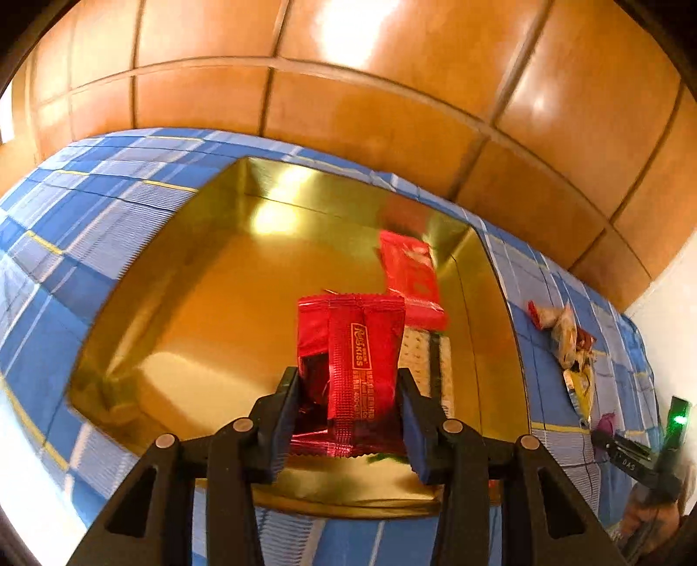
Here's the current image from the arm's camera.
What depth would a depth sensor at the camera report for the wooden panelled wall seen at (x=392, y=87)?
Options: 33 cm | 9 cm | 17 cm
33 cm
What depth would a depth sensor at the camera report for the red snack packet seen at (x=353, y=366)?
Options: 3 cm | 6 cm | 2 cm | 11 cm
11 cm
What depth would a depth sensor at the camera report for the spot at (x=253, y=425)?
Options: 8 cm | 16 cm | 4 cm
8 cm
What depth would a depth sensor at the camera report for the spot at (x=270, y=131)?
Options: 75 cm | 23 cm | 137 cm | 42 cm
42 cm
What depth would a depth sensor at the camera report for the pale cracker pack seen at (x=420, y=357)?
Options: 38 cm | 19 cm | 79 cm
19 cm
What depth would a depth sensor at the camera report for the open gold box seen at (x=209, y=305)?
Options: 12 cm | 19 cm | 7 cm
19 cm
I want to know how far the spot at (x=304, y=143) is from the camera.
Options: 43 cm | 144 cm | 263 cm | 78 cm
43 cm
